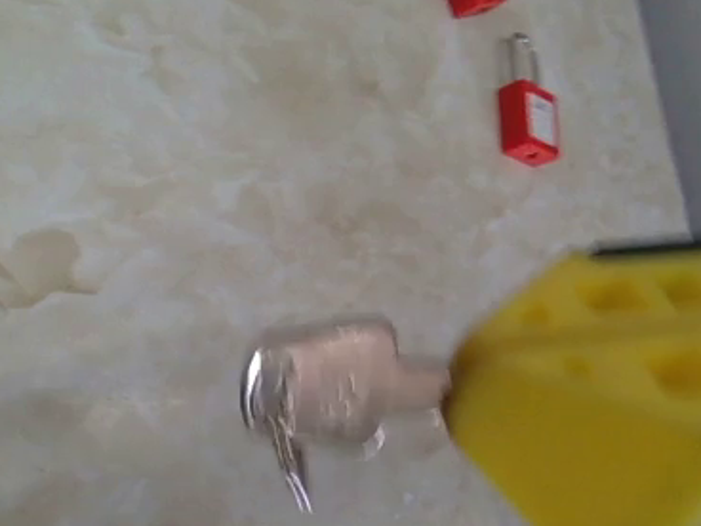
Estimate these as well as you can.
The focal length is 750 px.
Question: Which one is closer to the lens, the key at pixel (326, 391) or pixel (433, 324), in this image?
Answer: The key at pixel (326, 391).

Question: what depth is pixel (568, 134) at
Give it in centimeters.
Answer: 56.0 cm.

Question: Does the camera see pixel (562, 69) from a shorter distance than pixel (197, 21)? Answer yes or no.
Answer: No.

